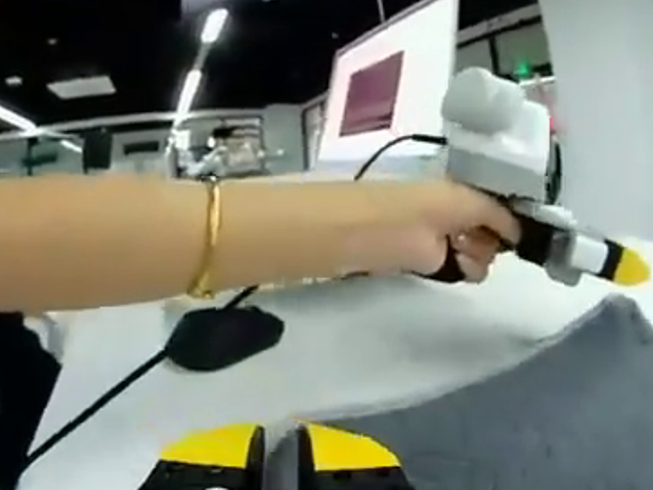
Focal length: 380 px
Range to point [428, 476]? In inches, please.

roughly 6.0 inches

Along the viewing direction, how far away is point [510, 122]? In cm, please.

roughly 21.3 centimetres

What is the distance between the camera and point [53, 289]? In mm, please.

roughly 155 millimetres

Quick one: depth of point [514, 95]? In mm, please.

roughly 208 millimetres

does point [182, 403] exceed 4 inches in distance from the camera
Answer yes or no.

yes

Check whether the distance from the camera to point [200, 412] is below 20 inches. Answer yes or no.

yes

